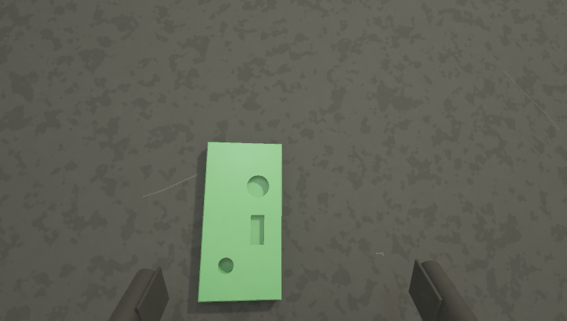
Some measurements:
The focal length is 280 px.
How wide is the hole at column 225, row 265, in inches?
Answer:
0.3
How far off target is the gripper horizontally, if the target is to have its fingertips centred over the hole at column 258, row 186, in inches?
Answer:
1.7
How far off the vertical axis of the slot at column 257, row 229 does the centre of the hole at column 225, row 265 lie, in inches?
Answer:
0.9
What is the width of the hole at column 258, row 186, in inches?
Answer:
0.5
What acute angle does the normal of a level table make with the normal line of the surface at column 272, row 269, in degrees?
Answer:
0
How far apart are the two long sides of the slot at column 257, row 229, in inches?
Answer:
0.3
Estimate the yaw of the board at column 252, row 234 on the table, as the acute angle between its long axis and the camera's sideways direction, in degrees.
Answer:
90
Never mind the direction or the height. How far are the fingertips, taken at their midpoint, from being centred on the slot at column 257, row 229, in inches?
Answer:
0.9
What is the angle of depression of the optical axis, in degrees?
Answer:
76
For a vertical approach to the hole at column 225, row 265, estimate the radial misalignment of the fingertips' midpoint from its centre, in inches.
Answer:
1.1
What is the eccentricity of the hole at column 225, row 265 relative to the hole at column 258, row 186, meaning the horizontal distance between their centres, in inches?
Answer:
1.7
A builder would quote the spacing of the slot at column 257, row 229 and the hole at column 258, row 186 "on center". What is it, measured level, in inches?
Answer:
0.9
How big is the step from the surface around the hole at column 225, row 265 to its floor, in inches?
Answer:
0.3
